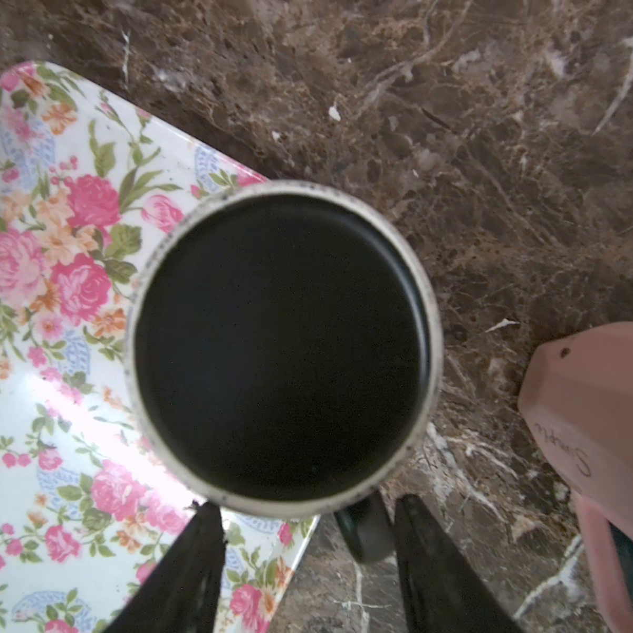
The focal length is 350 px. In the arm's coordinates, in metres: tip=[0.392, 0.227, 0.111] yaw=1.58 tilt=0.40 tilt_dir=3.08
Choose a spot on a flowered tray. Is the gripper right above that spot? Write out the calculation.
Flowered tray: pixel (11, 512)
Going straight down, the gripper lands at: (307, 515)
Offset right in the image ≈ -0.152 m
Offset up in the image ≈ -0.053 m
Image right, in the arm's axes = (cos(yaw), sin(yaw)) = (cos(1.58), sin(1.58)) = (-0.009, 1.000)
Image up, in the arm's axes = (-sin(yaw), cos(yaw)) = (-1.000, -0.009)
Move = offset right * image right + offset up * image up = -0.152 * (-0.009, 1.000) + (-0.053) * (-1.000, -0.009) = (0.054, -0.152) m
Target = tip + move = (0.392, 0.227) + (0.054, -0.152) = (0.446, 0.075) m
Distance to move = sqrt(0.054^2 + (-0.152)^2) = 0.161 m
Lined up (within 0.02 m)? 0.161 >= 0.02, so no
